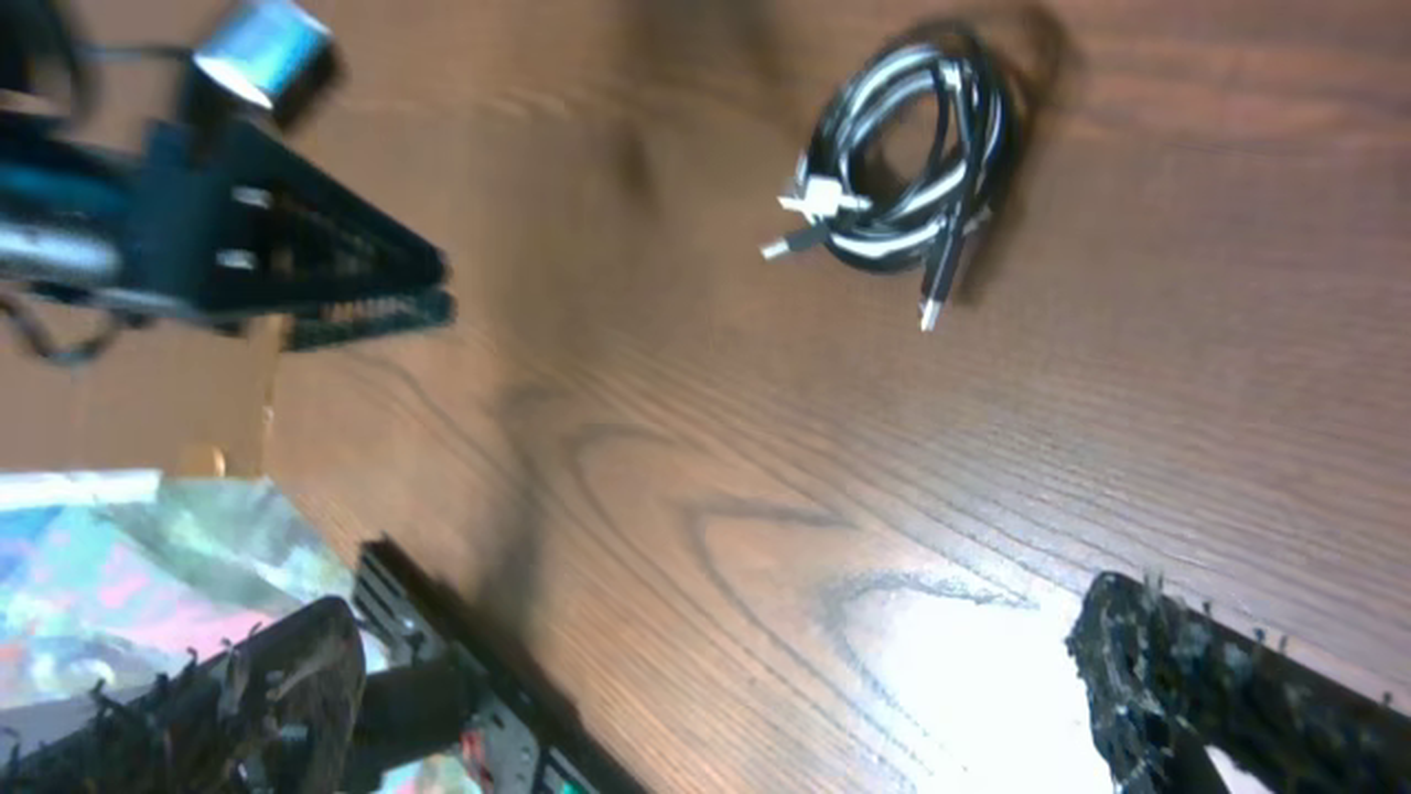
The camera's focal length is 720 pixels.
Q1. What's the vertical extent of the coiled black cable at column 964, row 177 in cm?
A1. 3.9

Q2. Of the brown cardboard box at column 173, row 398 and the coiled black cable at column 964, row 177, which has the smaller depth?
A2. coiled black cable

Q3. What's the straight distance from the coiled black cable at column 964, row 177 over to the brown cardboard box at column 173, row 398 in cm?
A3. 88.7

